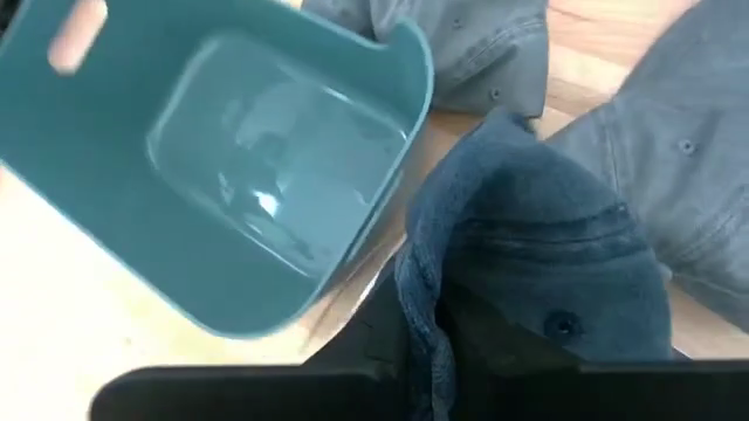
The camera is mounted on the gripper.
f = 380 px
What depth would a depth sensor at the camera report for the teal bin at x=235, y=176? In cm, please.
32.7 cm
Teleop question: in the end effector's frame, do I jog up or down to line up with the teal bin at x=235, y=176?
down
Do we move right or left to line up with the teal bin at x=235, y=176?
left
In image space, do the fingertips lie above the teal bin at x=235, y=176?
no
